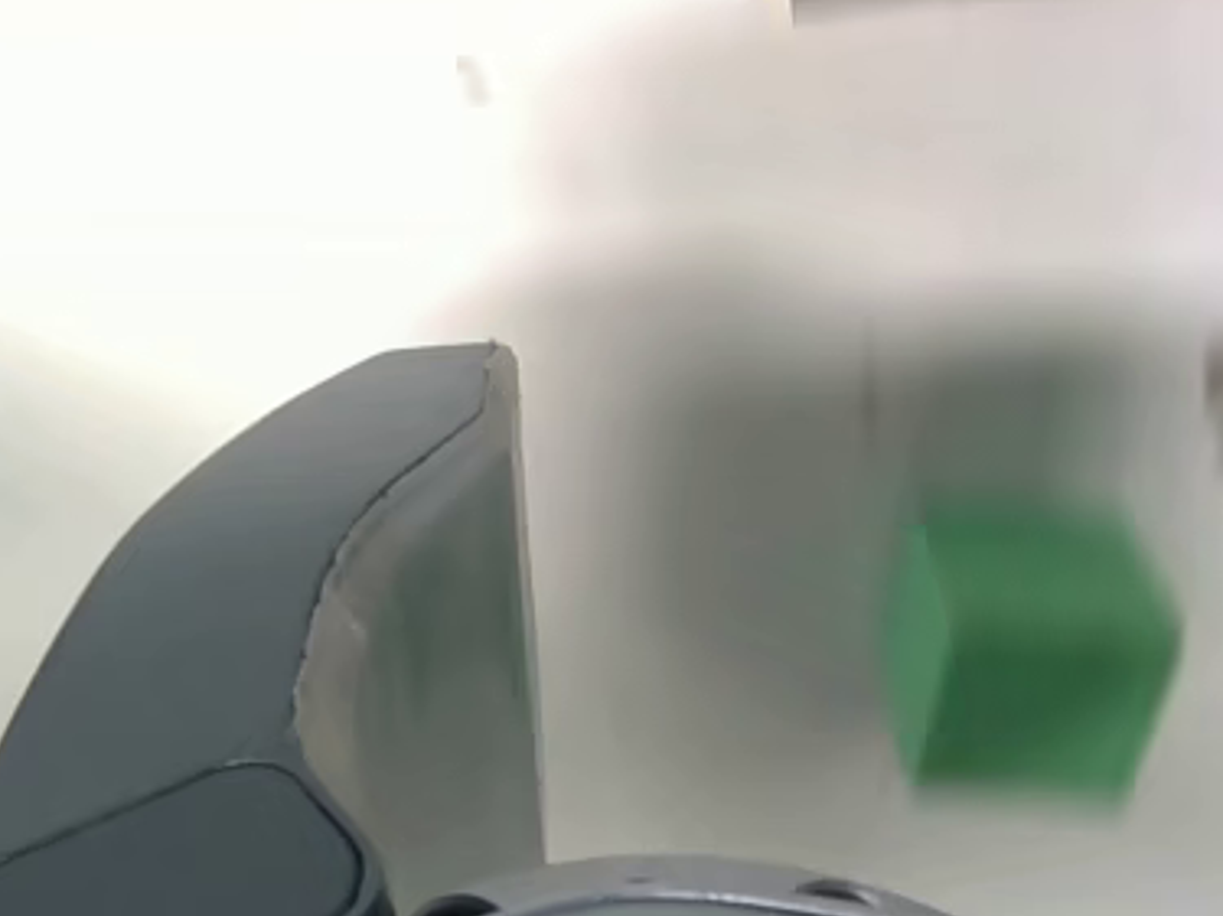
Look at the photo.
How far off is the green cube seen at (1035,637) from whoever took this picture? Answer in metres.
About 0.221 metres
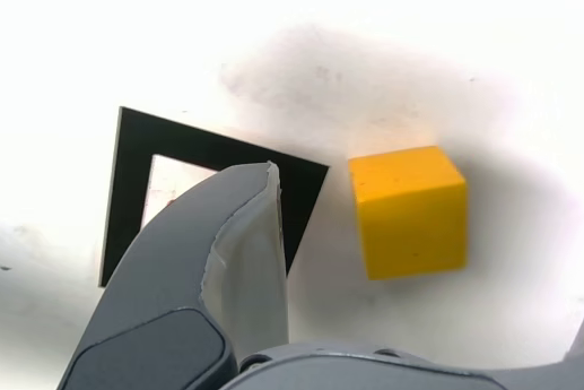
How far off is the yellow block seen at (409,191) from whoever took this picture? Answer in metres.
About 0.164 metres
